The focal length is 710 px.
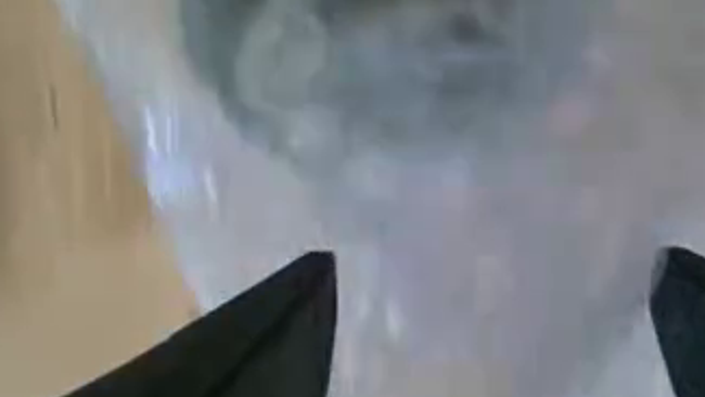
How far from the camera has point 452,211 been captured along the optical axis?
0.753 ft

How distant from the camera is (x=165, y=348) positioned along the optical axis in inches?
2.89

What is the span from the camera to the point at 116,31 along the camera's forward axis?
26.7cm

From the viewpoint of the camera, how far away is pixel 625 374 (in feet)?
0.68

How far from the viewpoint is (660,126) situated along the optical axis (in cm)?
22.2

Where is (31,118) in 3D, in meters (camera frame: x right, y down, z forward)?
(-0.114, -0.029, 0.268)

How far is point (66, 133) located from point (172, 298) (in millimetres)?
74

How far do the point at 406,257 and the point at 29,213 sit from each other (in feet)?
0.43

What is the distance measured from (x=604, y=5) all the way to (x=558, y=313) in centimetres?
10.7

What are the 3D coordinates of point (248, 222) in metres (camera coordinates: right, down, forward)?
(-0.033, 0.008, 0.240)

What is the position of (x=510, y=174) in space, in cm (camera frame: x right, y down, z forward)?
(5.3, -0.8, 22.8)

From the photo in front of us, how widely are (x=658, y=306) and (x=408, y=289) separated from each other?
12.9cm

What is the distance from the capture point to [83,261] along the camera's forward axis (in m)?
0.25

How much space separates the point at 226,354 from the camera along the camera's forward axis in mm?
71

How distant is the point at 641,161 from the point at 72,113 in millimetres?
200

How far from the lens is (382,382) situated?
8.72 inches

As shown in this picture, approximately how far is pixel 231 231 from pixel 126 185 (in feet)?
0.14

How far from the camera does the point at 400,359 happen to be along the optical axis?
223 mm
